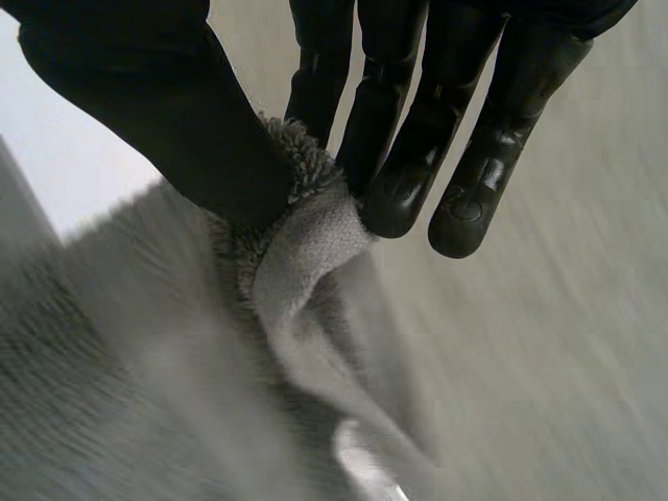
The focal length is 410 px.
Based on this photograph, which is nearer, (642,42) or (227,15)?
(642,42)

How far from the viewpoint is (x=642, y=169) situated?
0.505 m

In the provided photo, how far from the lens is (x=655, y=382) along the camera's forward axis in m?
0.519

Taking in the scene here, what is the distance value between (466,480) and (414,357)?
196mm

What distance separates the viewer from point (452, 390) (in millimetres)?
596

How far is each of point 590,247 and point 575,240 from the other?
0.020 m

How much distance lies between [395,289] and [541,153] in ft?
0.881

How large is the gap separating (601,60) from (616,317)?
32.7 centimetres

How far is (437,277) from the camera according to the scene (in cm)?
58.8

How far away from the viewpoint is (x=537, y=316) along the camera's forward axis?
554mm

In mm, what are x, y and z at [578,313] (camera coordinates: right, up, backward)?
(328, -88, -539)

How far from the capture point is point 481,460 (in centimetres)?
59.2

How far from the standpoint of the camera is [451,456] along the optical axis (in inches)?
23.81

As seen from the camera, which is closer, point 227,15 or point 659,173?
point 659,173

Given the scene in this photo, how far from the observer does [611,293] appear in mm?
526

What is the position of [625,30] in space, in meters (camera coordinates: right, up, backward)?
(0.360, 0.264, -0.497)
